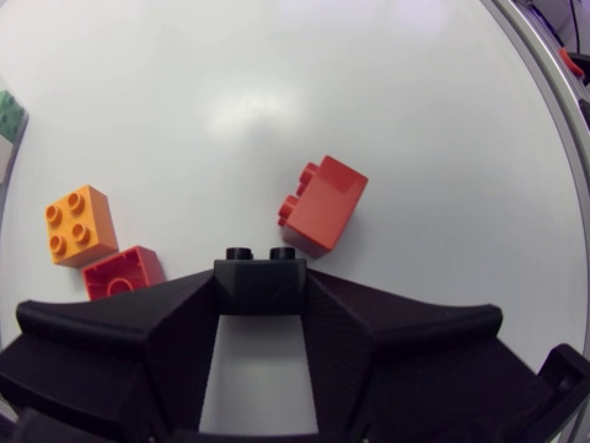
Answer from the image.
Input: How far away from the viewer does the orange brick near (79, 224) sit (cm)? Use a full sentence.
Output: In camera coordinates, the orange brick near (79, 224) has a depth of 9.7 centimeters.
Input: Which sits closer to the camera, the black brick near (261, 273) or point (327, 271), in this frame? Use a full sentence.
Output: From the camera's viewpoint, the closer of the black brick near (261, 273) and point (327, 271) is the black brick near (261, 273).
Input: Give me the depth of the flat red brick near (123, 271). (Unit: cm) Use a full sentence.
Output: Relative to the camera, the flat red brick near (123, 271) sits at a depth of 10.2 centimeters.
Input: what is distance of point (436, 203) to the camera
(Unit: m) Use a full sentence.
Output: Point (436, 203) lies at roughly 0.137 meters from the camera.
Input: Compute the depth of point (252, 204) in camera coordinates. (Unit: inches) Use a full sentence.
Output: The camera sees point (252, 204) at a depth of 5.1 inches.
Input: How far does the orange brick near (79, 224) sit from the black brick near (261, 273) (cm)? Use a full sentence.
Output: Going straight from the black brick near (261, 273) to the orange brick near (79, 224) covers 8.5 centimeters.
